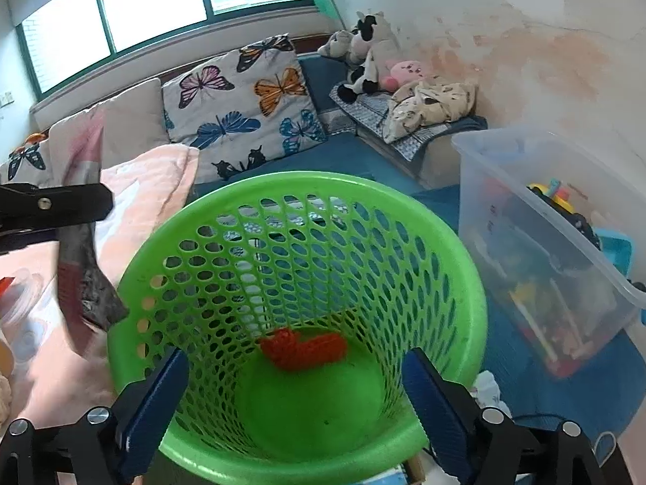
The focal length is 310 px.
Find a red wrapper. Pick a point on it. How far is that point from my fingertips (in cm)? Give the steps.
Where the fingertips would meet: at (297, 353), depth ≈ 12.9 cm
Red wrapper: at (303, 346), depth ≈ 39.5 cm
Forward = object depth - fingertip depth = 39.5 - 12.9 = 26.6 cm
Right of the fingertips ≈ 1.0 cm
Down from the fingertips ≈ 6.6 cm
Total distance = √(forward² + right² + down²) = √(26.6² + 1.0² + 6.6²) = 27.4 cm
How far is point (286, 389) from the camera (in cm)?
38.6
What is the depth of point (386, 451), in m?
0.126
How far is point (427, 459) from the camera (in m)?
0.327
